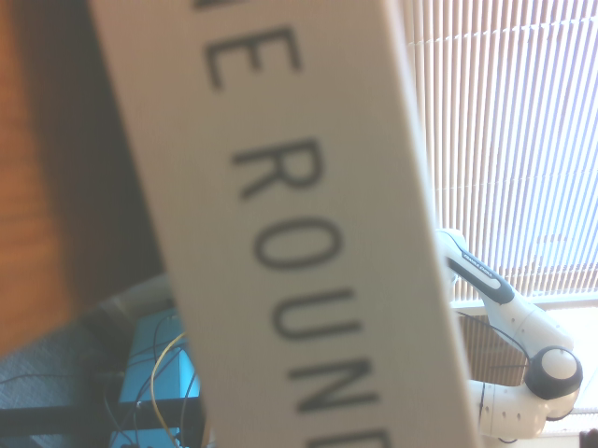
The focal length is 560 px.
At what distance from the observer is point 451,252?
1462 mm

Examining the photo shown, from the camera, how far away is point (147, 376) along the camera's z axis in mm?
2139

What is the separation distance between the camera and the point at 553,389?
123.7 centimetres

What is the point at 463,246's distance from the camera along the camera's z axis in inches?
58.78

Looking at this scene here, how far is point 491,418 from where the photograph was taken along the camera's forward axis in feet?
4.144

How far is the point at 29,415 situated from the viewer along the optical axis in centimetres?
158.1

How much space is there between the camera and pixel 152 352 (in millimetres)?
2253

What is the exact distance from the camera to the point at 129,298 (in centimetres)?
242.2

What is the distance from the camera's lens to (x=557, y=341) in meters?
1.304
